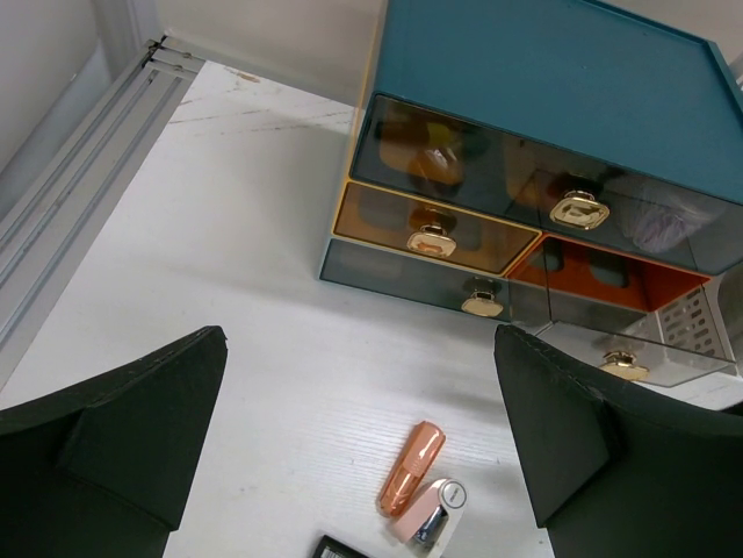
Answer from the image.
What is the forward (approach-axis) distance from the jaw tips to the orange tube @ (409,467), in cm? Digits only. 4.1
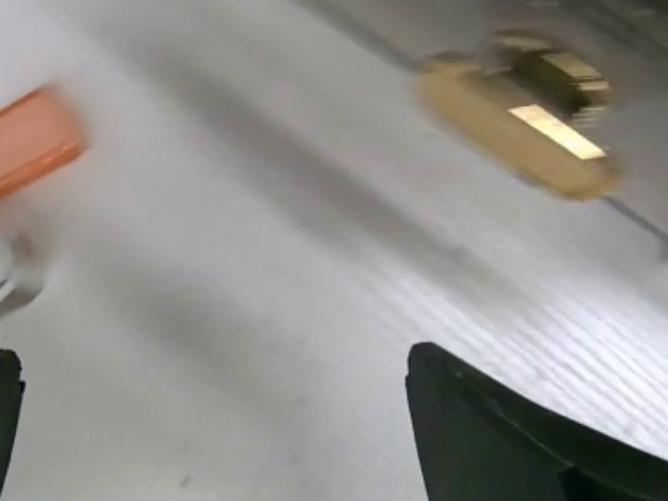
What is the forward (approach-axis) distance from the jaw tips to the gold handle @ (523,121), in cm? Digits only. 1.7
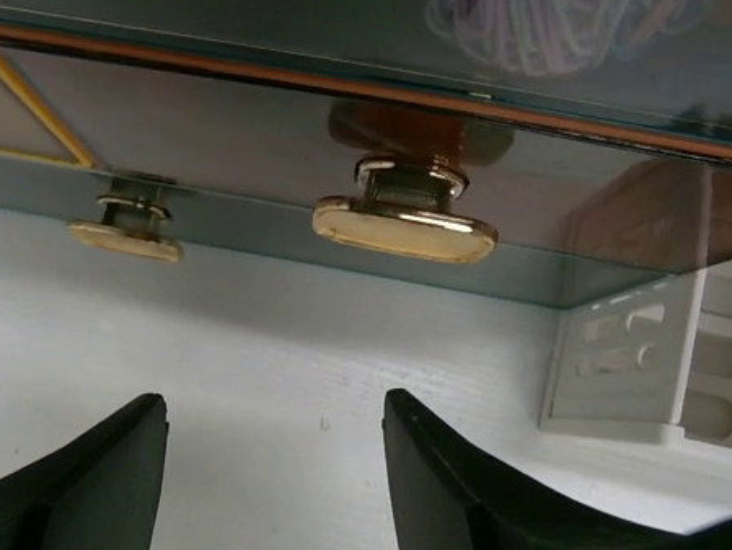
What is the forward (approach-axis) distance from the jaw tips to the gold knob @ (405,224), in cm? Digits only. 1.7
